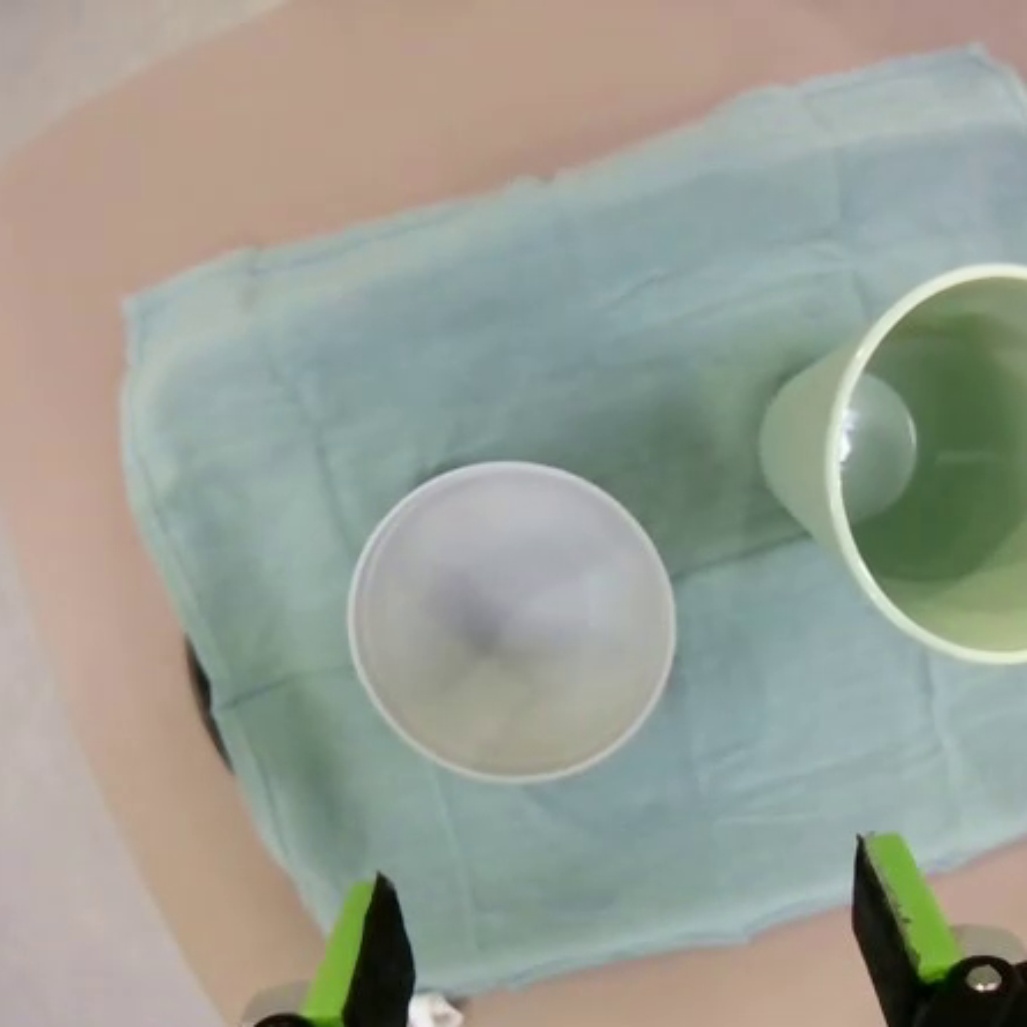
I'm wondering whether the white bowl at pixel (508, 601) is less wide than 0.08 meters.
no
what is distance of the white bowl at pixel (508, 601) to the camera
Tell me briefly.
The white bowl at pixel (508, 601) sits about 0.319 meters away.
